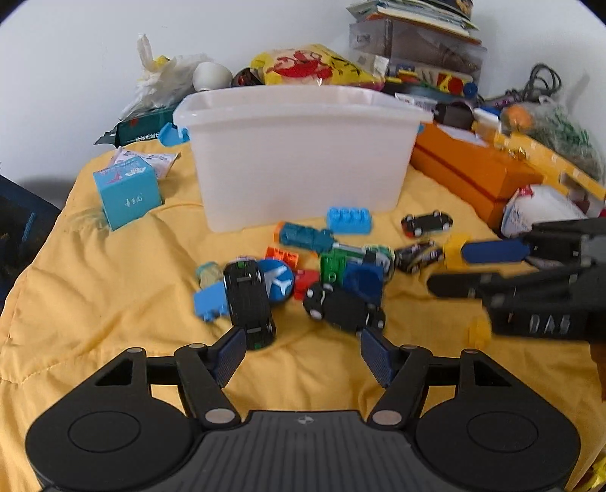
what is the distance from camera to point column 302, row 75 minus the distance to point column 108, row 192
0.180 metres.
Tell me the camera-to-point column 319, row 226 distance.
It's 0.309 metres away.
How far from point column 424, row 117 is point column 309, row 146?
roughly 0.131 metres
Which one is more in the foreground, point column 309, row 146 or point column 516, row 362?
Point column 516, row 362, it seems.
